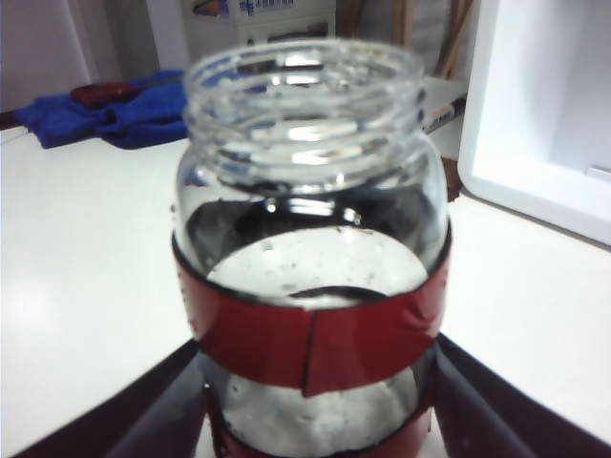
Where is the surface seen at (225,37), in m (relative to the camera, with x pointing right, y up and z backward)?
(-0.331, 0.742, -1.697)

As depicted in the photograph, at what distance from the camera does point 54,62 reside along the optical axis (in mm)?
3123

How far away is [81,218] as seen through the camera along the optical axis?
0.993 feet

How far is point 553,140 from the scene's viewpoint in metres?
0.29

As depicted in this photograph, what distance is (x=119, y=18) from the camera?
320.7 centimetres

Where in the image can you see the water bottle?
(311, 248)

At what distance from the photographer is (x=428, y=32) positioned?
7.203 ft

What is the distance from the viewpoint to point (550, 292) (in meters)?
0.22

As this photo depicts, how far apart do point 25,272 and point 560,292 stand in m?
0.29

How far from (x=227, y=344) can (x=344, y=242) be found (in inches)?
1.14

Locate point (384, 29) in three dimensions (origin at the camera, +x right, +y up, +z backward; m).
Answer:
(0.364, 0.989, -2.162)

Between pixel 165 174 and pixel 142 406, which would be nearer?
pixel 142 406

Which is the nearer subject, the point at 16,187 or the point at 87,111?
the point at 16,187

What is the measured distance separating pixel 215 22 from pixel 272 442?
1.86 m

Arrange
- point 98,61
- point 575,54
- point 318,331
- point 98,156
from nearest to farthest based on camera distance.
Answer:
point 318,331
point 575,54
point 98,156
point 98,61

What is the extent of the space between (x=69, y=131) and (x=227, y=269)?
42.5 cm

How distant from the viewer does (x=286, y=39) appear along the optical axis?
1.81 metres

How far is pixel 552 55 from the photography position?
0.26 metres
